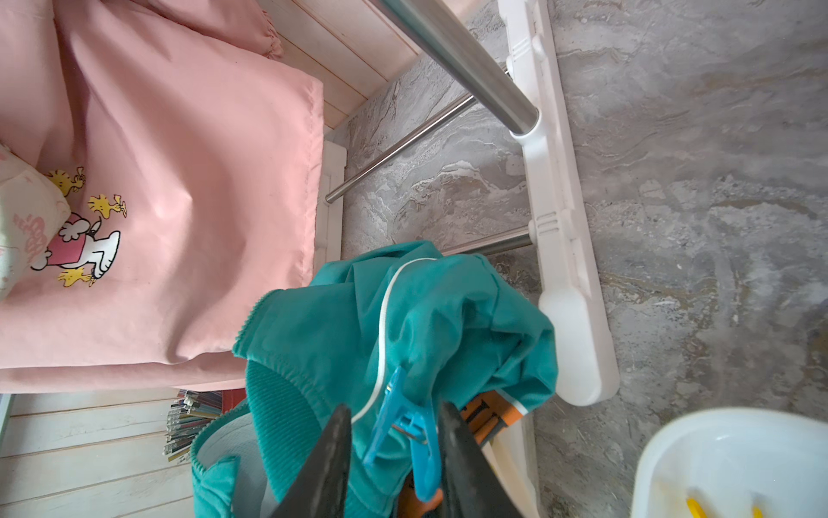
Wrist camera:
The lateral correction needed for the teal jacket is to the left.
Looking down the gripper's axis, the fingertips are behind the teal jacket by 4.9 cm.
